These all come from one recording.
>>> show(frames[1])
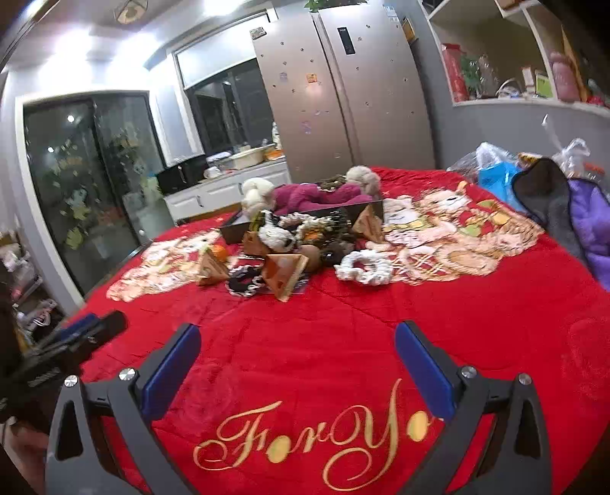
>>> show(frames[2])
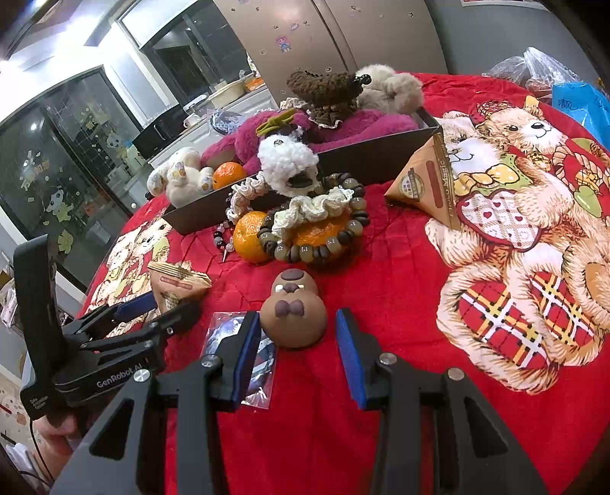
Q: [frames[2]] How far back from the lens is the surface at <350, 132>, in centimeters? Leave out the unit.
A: 19.0
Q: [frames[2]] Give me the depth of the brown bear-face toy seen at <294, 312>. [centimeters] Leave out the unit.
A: 10.9
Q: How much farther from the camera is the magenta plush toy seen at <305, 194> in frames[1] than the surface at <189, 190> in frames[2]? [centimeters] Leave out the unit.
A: 18.4
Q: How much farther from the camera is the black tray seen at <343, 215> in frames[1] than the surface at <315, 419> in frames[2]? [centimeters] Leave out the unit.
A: 25.9
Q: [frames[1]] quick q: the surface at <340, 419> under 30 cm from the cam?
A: Yes.
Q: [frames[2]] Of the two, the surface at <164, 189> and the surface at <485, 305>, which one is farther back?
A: surface at <164, 189>
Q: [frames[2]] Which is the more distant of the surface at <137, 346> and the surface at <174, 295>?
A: surface at <174, 295>
